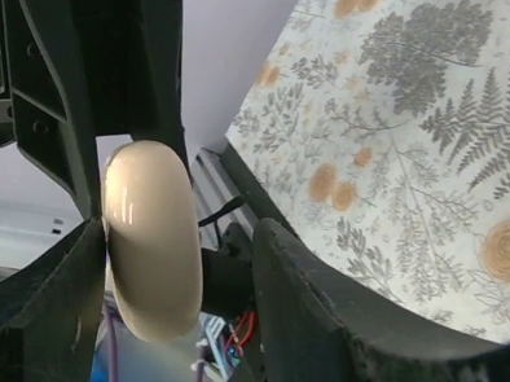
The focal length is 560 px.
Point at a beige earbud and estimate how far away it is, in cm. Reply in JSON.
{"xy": [154, 267], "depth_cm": 13.7}
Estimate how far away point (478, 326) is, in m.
0.34
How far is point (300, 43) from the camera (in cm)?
68.5
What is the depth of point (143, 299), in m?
0.14
